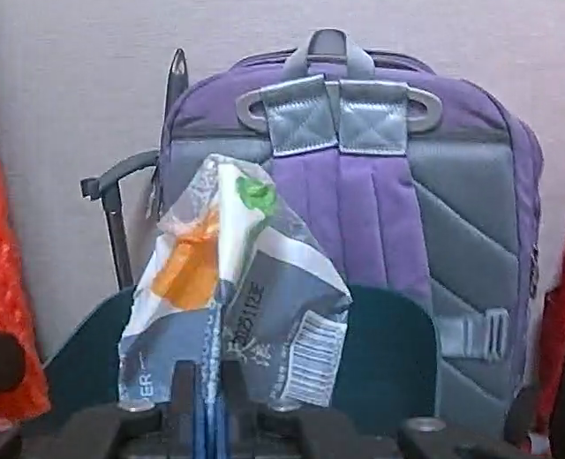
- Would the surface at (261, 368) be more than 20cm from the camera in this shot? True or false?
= false
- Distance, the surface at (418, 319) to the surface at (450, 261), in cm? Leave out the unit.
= 9.6
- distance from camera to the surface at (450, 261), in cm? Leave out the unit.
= 48.2
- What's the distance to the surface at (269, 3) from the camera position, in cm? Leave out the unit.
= 62.9
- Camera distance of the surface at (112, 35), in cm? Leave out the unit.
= 69.4
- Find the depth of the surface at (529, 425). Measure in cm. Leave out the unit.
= 54.5
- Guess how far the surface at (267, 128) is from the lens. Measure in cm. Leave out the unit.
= 48.6
